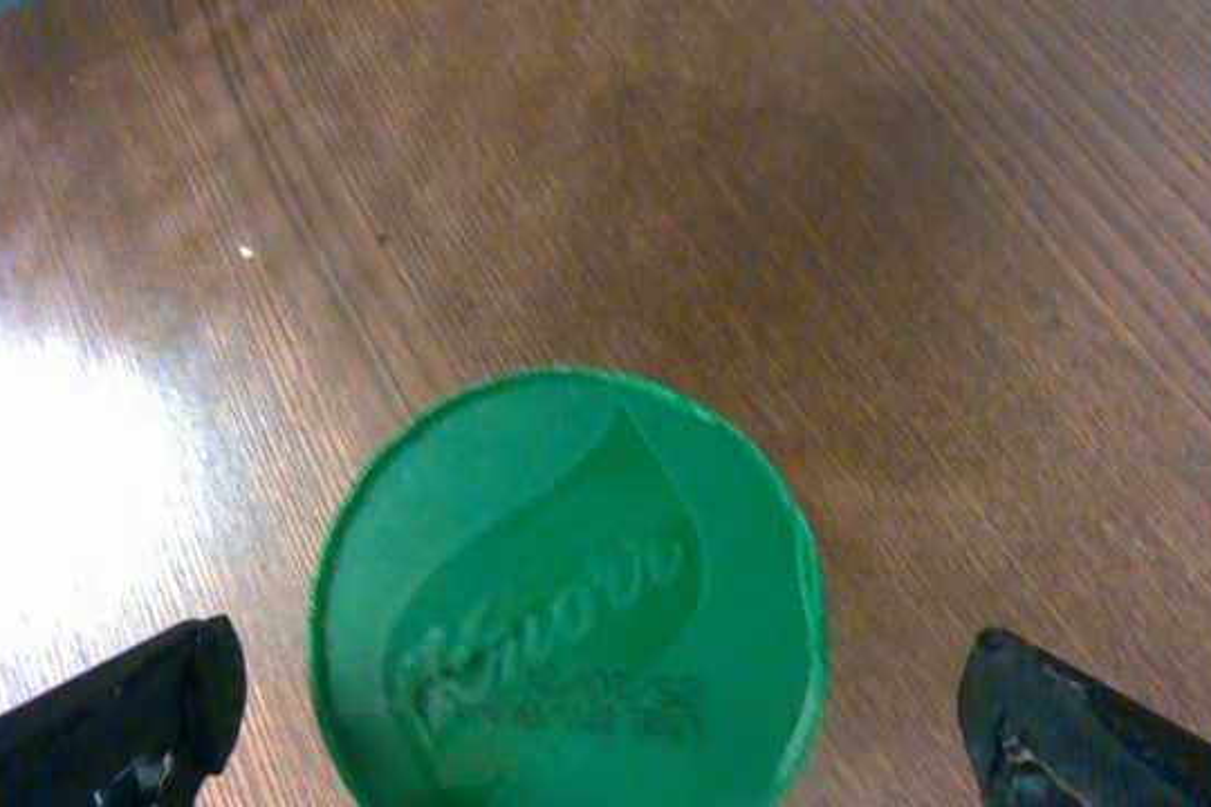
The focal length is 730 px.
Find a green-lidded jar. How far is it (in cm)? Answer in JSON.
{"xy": [572, 615], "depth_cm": 8.9}
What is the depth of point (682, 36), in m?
0.213
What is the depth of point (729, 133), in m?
0.202
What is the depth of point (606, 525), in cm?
9.2
